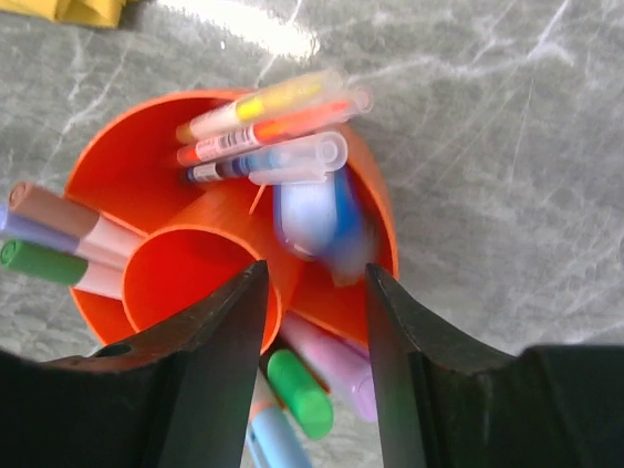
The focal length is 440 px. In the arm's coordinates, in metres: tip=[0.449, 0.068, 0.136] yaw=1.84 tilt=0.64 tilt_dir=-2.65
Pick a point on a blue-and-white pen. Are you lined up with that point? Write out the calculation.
Blue-and-white pen: pixel (312, 218)
Where the gripper would land if lowered vertically: (322, 255)
Offset right in the picture ≈ -0.003 m
Offset up in the picture ≈ 0.015 m
Picture right, in the arm's axes = (cos(yaw), sin(yaw)) = (cos(1.84), sin(1.84)) = (-0.266, 0.964)
Picture up, in the arm's axes = (-sin(yaw), cos(yaw)) = (-0.964, -0.266)
Move = offset right × picture right + offset up × picture up = -0.003 × (-0.266, 0.964) + 0.015 × (-0.964, -0.266) = (-0.014, -0.007) m
Goal = tip + move = (0.449, 0.068) + (-0.014, -0.007) = (0.435, 0.061) m
Distance to move = √((-0.014)² + (-0.007)²) = 0.016 m
Lined up (within 0.02 m)? 0.016 < 0.02, so yes
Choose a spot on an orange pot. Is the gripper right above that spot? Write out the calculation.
Orange pot: pixel (111, 165)
Where the gripper would land if lowered vertically: (322, 255)
Offset right in the picture ≈ -0.097 m
Offset up in the picture ≈ 0.030 m
Picture right, in the arm's axes = (cos(yaw), sin(yaw)) = (cos(1.84), sin(1.84)) = (-0.266, 0.964)
Picture up, in the arm's axes = (-sin(yaw), cos(yaw)) = (-0.964, -0.266)
Move = offset right × picture right + offset up × picture up = -0.097 × (-0.266, 0.964) + 0.030 × (-0.964, -0.266) = (-0.003, -0.101) m
Goal = tip + move = (0.449, 0.068) + (-0.003, -0.101) = (0.446, -0.033) m
Distance to move = √((-0.003)² + (-0.101)²) = 0.101 m
Lined up (within 0.02 m)? 0.101 ≥ 0.02, so no
